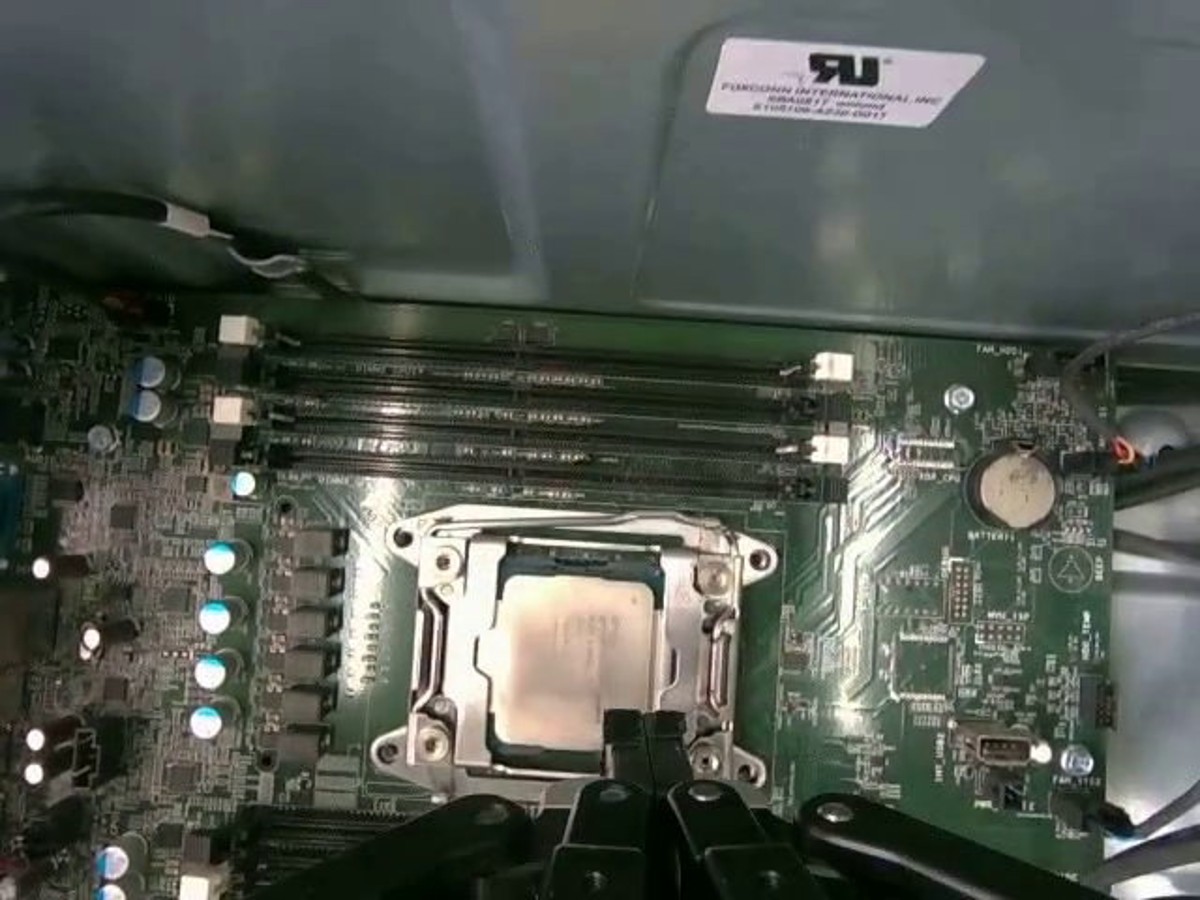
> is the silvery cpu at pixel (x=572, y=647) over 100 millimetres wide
no
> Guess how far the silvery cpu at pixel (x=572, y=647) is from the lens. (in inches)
about 7.4 inches
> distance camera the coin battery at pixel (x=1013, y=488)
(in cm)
about 19.3 centimetres
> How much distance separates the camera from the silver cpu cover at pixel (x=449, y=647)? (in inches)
about 7.4 inches
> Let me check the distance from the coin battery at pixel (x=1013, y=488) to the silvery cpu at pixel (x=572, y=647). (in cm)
about 12.2 centimetres
